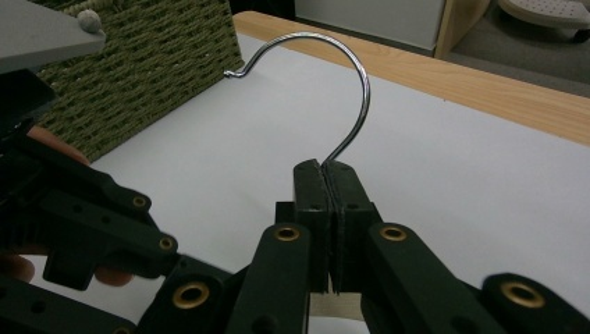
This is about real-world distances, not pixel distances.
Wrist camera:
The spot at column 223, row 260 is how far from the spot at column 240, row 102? Looks like 178 mm.
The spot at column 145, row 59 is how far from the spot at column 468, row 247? Looks like 306 mm.
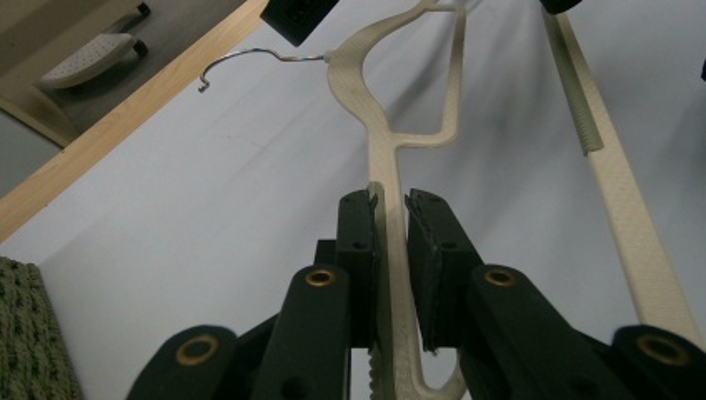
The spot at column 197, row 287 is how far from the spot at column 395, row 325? Looks like 192 mm.
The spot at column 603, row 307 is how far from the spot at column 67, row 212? Looks like 390 mm.
